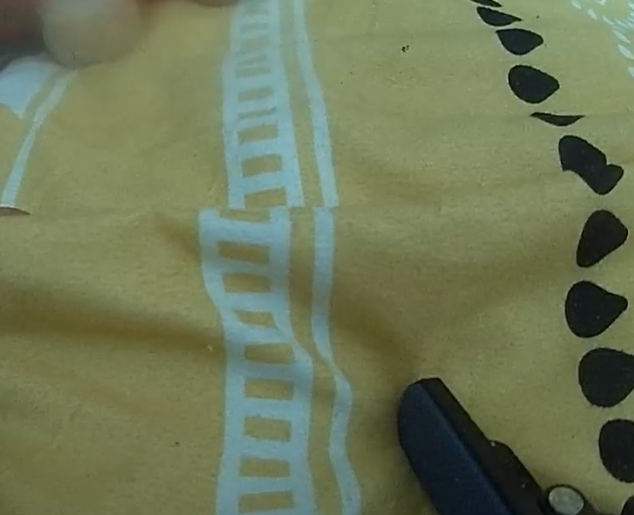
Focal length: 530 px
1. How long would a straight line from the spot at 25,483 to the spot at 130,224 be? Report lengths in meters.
Around 0.055 metres
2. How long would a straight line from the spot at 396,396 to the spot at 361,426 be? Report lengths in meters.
Around 0.011 metres
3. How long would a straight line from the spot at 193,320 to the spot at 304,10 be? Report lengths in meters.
Around 0.125 metres
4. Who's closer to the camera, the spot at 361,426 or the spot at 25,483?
The spot at 25,483
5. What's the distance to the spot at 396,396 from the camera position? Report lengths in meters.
Around 0.107 metres
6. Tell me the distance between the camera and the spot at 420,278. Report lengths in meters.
Around 0.112 metres
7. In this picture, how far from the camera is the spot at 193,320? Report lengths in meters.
Around 0.100 metres
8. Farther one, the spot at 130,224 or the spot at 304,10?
The spot at 304,10
